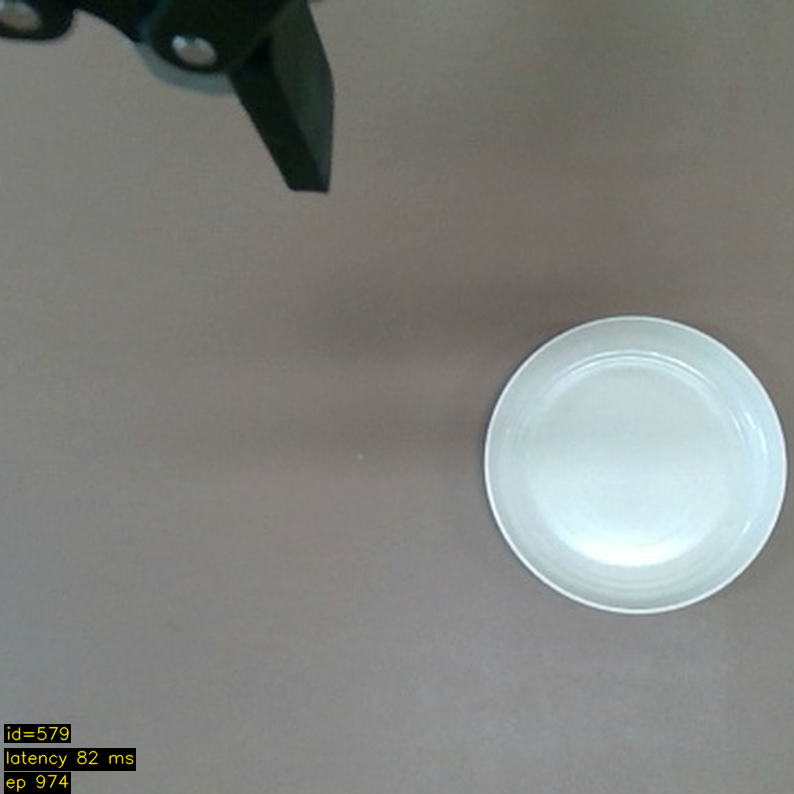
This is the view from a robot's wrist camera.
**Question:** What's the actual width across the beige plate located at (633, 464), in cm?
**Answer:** 20.0

